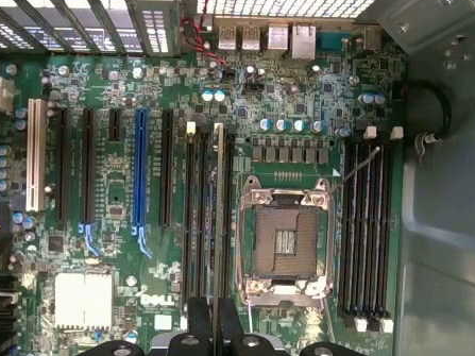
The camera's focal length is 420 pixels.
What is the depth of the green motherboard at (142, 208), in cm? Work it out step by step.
Actual size ≈ 26.0 cm
Opposite edges: (12, 214), (342, 201)
Apparent size = √((342 − 12)² + (214 − 201)²) = 330 px
Depth = focal length × actual size / apparent size = 420 × 26.0 / 330 = 33.1 cm
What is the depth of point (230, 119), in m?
0.33
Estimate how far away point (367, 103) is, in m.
0.32
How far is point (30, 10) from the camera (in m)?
0.24
